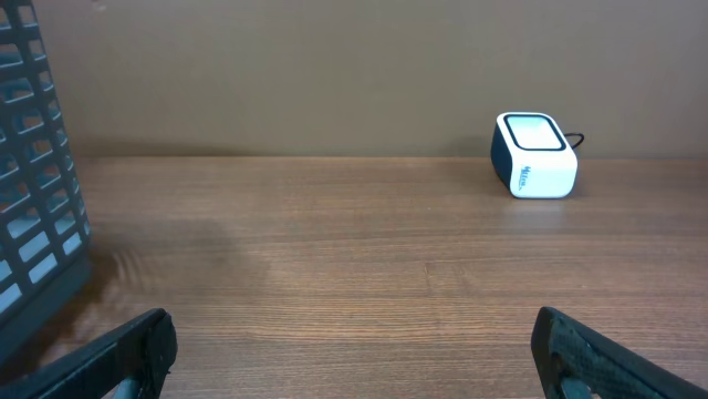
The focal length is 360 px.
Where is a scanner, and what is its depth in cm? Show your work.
Position in the image: (533, 156)
Opposite edges: (491, 148), (578, 165)
Apparent span = √((578 - 491)² + (165 - 148)²) = 89 px
Real span ≈ 11.7 cm
Distance from the camera = focal length · real span / apparent span = 360 · 11.7 / 89 = 47.3 cm
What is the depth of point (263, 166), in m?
0.579
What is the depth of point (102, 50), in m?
0.544
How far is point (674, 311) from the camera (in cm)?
32.1
